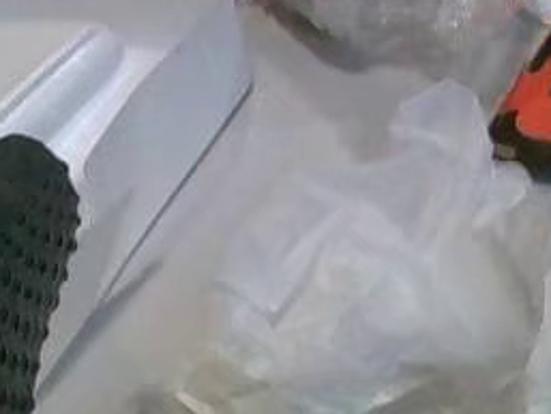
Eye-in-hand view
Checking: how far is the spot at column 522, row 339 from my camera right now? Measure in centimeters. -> Looking through the camera, the spot at column 522, row 339 is about 12.2 centimetres away.
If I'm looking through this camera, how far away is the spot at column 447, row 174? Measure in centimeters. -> Relative to the camera, the spot at column 447, row 174 sits at a depth of 12.7 centimetres.
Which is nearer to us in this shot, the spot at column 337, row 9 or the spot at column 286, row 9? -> Comparing how far the spot at column 337, row 9 and the spot at column 286, row 9 are from the camera, the nearer is the spot at column 337, row 9.
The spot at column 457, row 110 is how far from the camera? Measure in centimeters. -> The spot at column 457, row 110 sits 13.2 centimetres from the camera.
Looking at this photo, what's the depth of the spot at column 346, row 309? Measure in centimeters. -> The spot at column 346, row 309 is at a depth of 11.8 centimetres.
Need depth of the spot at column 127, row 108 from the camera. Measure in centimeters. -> Judging by eye, the spot at column 127, row 108 is 19.3 centimetres from the camera.
